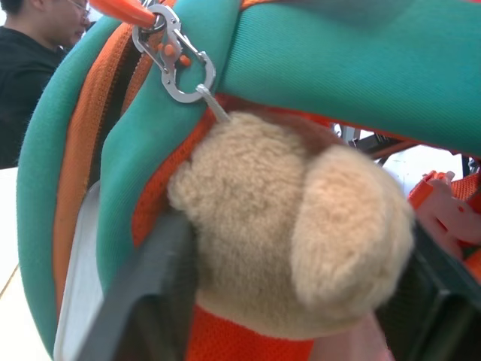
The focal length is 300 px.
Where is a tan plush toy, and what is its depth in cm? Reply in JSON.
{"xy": [294, 225], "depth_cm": 7.0}
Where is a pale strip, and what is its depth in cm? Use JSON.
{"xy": [79, 278], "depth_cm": 9.9}
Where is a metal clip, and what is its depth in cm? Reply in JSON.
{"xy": [173, 59], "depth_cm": 8.3}
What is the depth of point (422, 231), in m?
0.070
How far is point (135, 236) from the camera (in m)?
0.083
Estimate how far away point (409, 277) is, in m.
0.064
